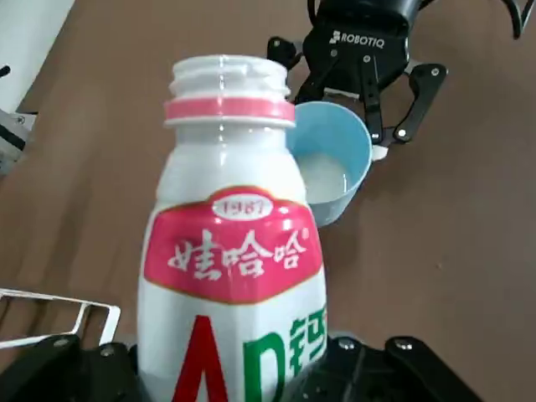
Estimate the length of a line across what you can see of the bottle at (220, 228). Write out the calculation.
Actual span ≈ 4.9 cm
Edge pixels: (146, 228), (316, 228)
Span in pixels = 316 - 146 = 170 px
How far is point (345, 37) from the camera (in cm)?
25.5
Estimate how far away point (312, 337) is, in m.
0.10
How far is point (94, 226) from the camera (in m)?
0.30
